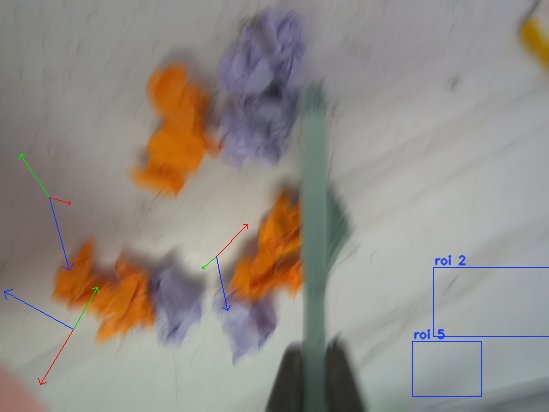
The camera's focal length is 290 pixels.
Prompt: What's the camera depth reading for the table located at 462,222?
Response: 23.6 centimetres

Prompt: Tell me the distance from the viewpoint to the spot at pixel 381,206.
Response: 22.6 centimetres

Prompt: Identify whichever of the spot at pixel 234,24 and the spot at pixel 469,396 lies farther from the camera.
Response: The spot at pixel 469,396

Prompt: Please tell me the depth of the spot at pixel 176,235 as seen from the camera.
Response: 21.8 centimetres

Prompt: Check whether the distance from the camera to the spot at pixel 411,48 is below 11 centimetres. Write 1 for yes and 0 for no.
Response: 0

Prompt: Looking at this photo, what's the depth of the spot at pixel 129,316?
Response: 21.2 centimetres

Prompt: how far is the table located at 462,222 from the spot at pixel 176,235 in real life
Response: 23.6 centimetres

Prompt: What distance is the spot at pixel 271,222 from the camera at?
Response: 21.2 centimetres

